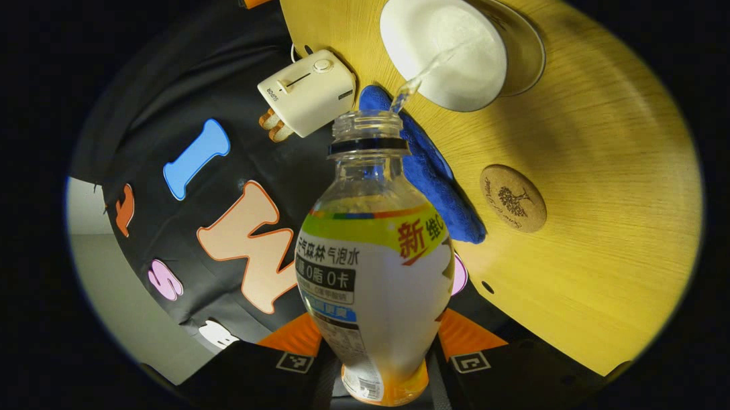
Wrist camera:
### Which has the larger distance to the camera, the round cork coaster at pixel (512, 197) or the surface at (547, 217)?
the round cork coaster at pixel (512, 197)

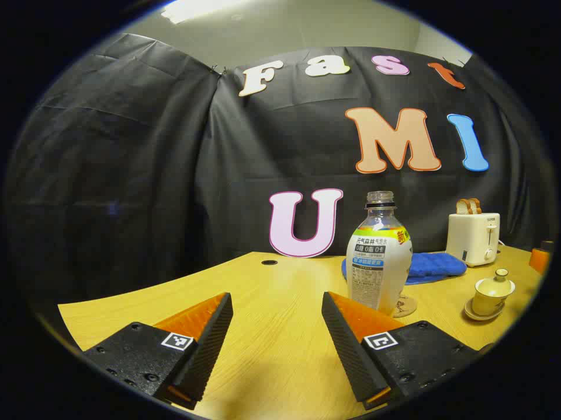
### Which has the larger distance to the camera, the surface at (257, 142) or the surface at (314, 262)?
the surface at (257, 142)

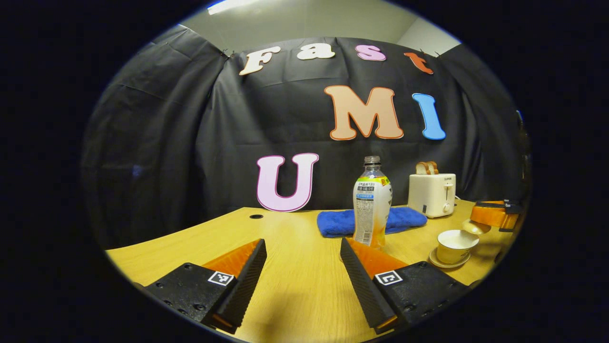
### Which has the larger distance to the camera, the surface at (422, 228) or the surface at (270, 93)?
the surface at (270, 93)

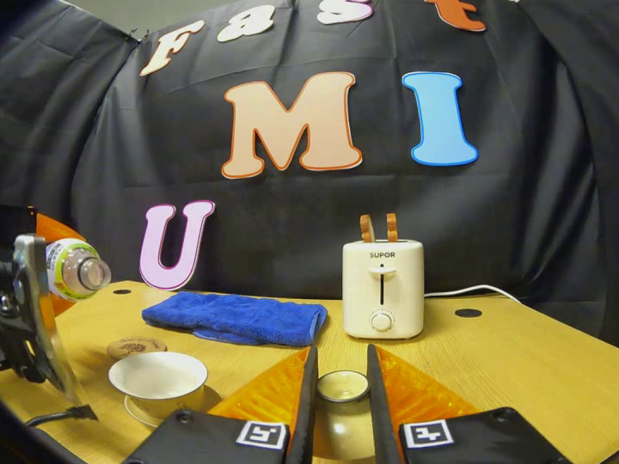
### Which has the larger distance to the camera, the teacup lid at pixel (341, 422) or the cream toaster at pixel (383, 288)?
the cream toaster

